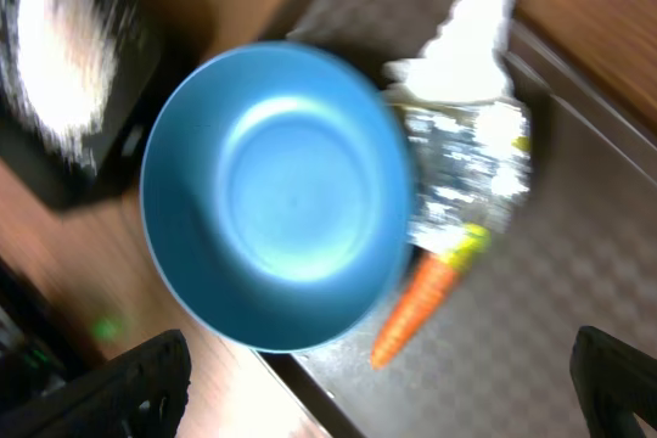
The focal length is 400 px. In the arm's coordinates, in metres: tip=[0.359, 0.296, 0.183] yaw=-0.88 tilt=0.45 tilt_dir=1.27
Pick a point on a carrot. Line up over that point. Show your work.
Carrot: at (438, 271)
Where the gripper would land: (438, 258)
Gap right in the picture ≈ 0.001 m
Gap up in the picture ≈ -0.008 m
Picture right, in the arm's axes = (cos(yaw), sin(yaw)) = (cos(-0.88), sin(-0.88)) = (0.637, -0.771)
Picture up, in the arm's axes = (-sin(yaw), cos(yaw)) = (0.771, 0.637)
Move = gap right × picture right + gap up × picture up = 0.001 × (0.637, -0.771) + (-0.008) × (0.771, 0.637) = (-0.006, -0.006) m
Target = tip + move = (0.359, 0.296) + (-0.006, -0.006) = (0.353, 0.290) m
Length of the move = √((-0.006)² + (-0.006)²) = 0.008 m
Lined up already (within 0.02 m)? 0.008 < 0.02, so yes
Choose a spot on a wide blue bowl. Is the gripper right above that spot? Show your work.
Wide blue bowl: at (279, 192)
Where the gripper would land: (438, 258)
Gap right in the picture ≈ -0.123 m
Gap up in the picture ≈ 0.042 m
Picture right, in the arm's axes = (cos(yaw), sin(yaw)) = (cos(-0.88), sin(-0.88)) = (0.637, -0.771)
Picture up, in the arm's axes = (-sin(yaw), cos(yaw)) = (0.771, 0.637)
Move = gap right × picture right + gap up × picture up = -0.123 × (0.637, -0.771) + 0.042 × (0.771, 0.637) = (-0.046, 0.122) m
Target = tip + move = (0.359, 0.296) + (-0.046, 0.122) = (0.313, 0.418) m
Length of the move = √((-0.046)² + 0.122²) = 0.130 m
Lined up (within 0.02 m)? 0.130 ≥ 0.02, so no
